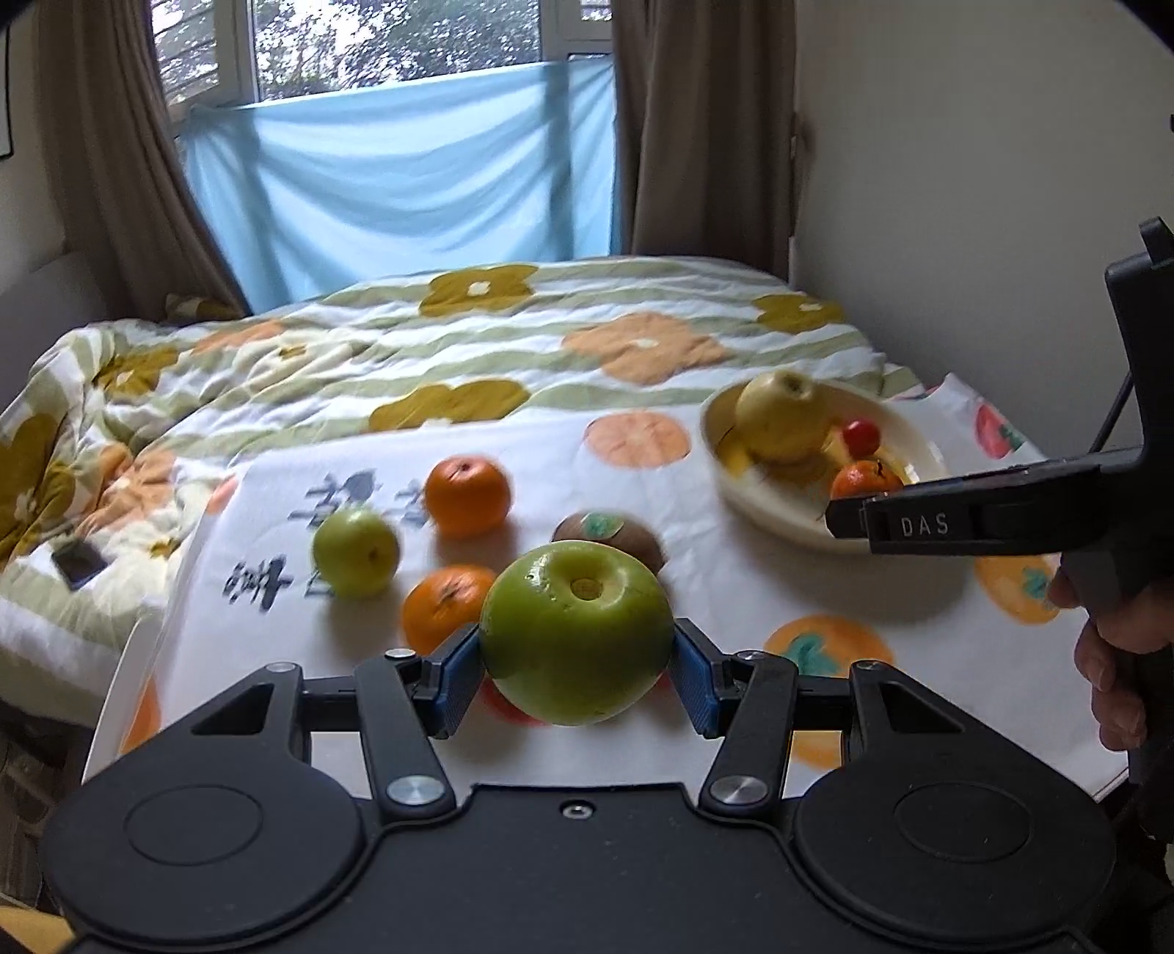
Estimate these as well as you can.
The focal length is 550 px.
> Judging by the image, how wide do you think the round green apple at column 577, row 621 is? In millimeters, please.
46 millimeters.
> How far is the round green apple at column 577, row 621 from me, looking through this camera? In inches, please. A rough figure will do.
5 inches.
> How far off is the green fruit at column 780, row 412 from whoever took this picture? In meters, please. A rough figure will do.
0.36 meters.
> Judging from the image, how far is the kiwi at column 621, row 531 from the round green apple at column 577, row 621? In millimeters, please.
181 millimeters.
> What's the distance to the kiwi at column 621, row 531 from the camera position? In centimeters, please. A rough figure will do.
30 centimeters.
